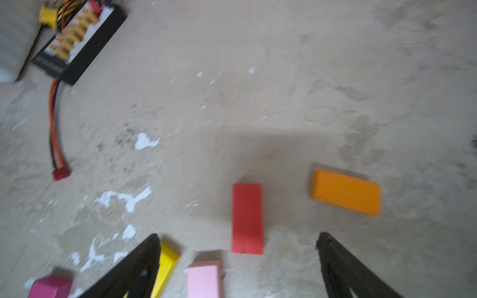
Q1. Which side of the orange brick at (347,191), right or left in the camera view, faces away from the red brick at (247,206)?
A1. right

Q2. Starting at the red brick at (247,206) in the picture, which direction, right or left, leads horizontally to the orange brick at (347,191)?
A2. right

